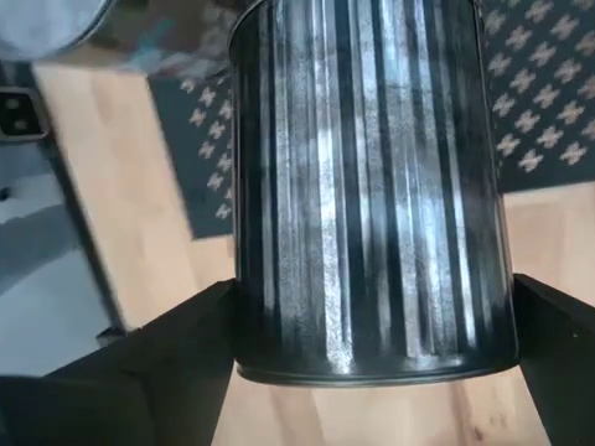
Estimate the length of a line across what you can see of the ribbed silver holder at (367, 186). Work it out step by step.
Physical span ≈ 6.4 cm
Edge pixels: (236, 194), (497, 189)
Apparent span = √((497 - 236)² + (194 - 189)²) = 261 px
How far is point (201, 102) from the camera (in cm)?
19.2
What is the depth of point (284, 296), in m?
0.09
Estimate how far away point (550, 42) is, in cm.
15.3
